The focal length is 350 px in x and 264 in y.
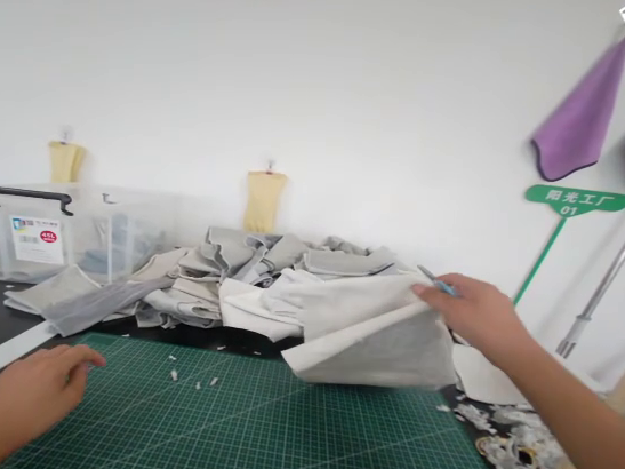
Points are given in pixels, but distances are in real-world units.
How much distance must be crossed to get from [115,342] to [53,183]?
3.667ft

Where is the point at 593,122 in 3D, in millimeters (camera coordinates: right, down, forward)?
(802, -418, 1222)

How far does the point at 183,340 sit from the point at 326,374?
0.356m

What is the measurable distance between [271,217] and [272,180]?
17.1 cm

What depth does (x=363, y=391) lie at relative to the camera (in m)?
0.527

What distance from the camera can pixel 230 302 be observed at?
678 mm

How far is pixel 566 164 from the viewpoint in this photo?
1267 millimetres

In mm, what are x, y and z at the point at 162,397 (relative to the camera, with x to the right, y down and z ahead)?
(-205, 296, 424)

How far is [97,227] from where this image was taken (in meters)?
0.967

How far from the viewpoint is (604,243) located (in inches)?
56.59

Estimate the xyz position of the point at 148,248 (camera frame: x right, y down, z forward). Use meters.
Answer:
(-0.511, 0.055, 1.033)

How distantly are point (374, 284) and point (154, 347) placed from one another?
0.399m

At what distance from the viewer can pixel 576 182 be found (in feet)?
4.391

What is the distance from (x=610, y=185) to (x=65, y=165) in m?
1.905

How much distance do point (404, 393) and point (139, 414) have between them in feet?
1.302

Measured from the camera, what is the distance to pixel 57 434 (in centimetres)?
32.6

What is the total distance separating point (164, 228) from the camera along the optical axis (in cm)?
111.7

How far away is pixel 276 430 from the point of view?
0.400 metres
